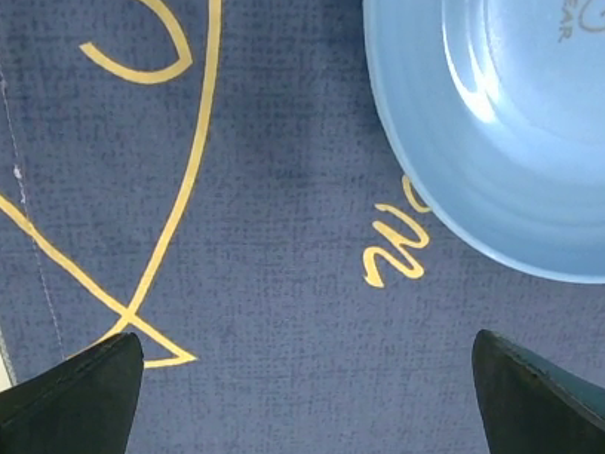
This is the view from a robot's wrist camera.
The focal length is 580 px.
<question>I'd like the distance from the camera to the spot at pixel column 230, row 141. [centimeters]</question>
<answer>approx. 20 centimeters</answer>
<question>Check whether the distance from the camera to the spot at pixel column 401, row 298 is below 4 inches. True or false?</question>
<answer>false</answer>
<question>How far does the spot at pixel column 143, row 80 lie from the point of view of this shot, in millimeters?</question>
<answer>approx. 189 millimeters</answer>
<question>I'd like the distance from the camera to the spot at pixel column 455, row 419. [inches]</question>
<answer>approx. 11 inches</answer>
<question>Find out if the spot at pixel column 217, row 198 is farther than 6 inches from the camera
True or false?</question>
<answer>true</answer>
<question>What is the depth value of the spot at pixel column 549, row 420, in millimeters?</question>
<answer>approx. 99 millimeters</answer>
